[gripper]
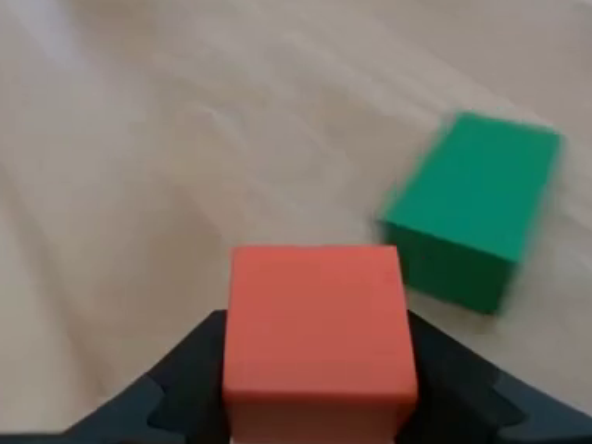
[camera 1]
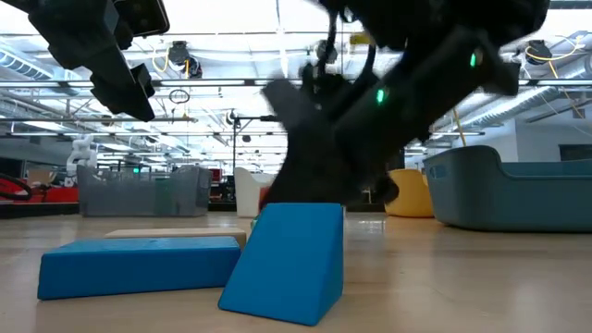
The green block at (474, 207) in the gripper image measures 29 mm across.
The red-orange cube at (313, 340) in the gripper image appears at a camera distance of 80 mm.
